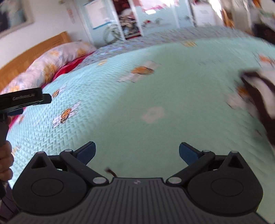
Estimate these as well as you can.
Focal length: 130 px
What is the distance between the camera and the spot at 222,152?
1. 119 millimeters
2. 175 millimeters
2
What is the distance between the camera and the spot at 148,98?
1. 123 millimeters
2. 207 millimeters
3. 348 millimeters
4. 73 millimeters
3
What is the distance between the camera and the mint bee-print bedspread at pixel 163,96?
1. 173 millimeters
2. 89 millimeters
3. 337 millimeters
3
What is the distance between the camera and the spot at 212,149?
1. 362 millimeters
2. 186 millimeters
2
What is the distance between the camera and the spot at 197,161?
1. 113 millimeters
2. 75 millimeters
2
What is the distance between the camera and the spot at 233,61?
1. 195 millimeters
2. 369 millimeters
2
